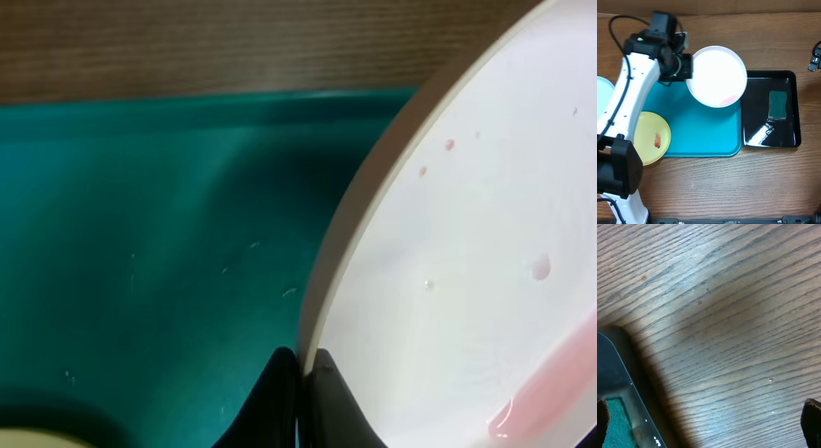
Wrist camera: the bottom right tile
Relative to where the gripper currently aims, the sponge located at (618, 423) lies 9 cm to the left and 9 cm down.
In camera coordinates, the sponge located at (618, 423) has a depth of 20 cm.
